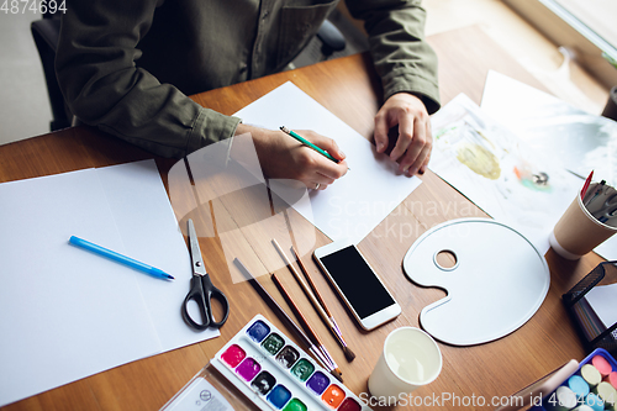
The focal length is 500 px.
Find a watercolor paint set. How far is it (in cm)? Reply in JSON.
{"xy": [263, 377], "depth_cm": 60.9}
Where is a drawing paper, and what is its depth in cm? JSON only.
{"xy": [362, 159], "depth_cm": 84.9}
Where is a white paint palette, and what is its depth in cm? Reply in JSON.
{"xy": [478, 280], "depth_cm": 74.4}
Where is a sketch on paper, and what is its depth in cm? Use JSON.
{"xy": [499, 170], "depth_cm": 88.8}
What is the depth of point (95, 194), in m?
0.711
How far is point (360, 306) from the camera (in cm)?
68.7
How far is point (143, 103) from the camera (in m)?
0.748
